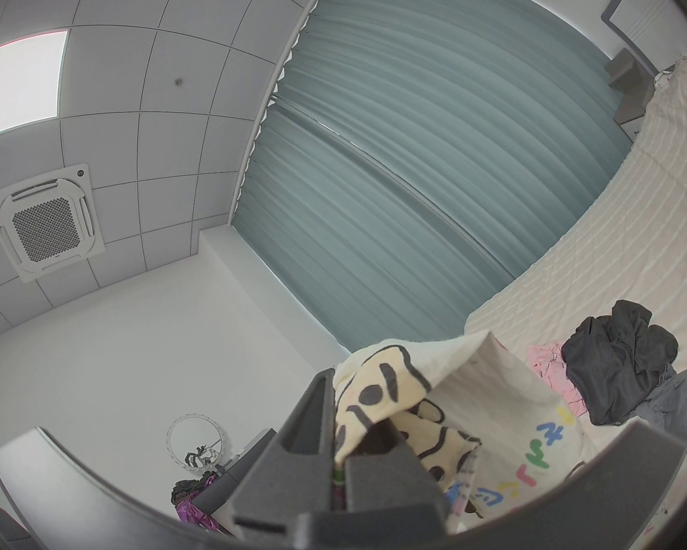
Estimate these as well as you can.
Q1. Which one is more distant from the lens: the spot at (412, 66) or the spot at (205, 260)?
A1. spot at (205, 260)

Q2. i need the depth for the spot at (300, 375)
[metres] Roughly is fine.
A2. 2.1

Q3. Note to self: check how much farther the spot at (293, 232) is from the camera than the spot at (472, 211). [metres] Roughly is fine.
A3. 0.9

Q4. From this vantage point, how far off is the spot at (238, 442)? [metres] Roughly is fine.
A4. 1.5

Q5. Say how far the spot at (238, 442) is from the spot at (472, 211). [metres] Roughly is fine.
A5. 2.6

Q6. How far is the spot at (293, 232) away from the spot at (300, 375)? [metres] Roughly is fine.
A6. 1.5

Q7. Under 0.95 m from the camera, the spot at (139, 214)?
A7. No

